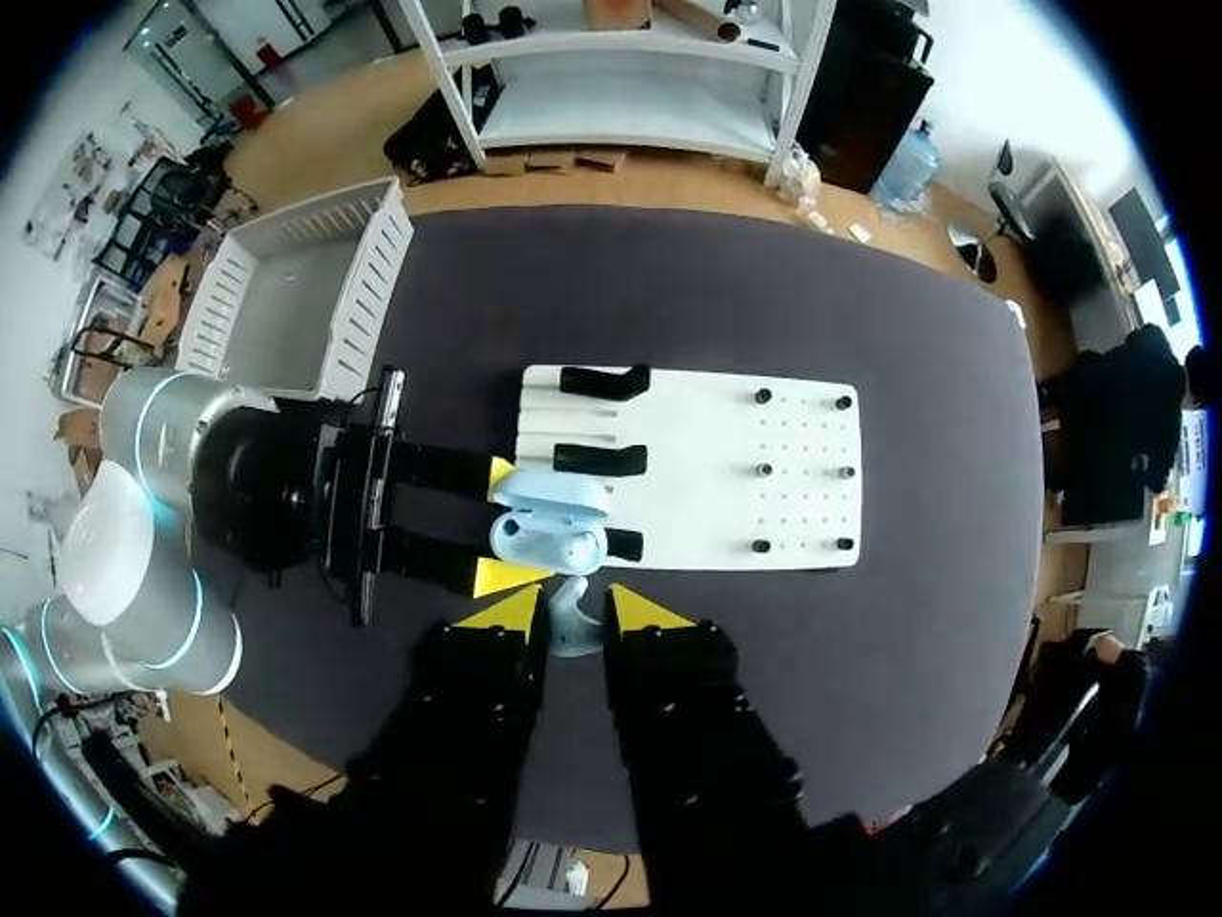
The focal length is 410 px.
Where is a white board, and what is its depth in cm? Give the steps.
Pixel: (701, 501)
Endpoints: (686, 567), (692, 372)
Apparent size = √((692 - 686)² + (567 - 372)²) = 195 px
Actual size ≈ 15.5 cm
Distance = focal length · actual size / apparent size = 410 · 15.5 / 195 = 32.6 cm
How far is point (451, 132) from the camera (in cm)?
114.0
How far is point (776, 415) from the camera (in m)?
0.308
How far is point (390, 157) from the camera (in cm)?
123.9
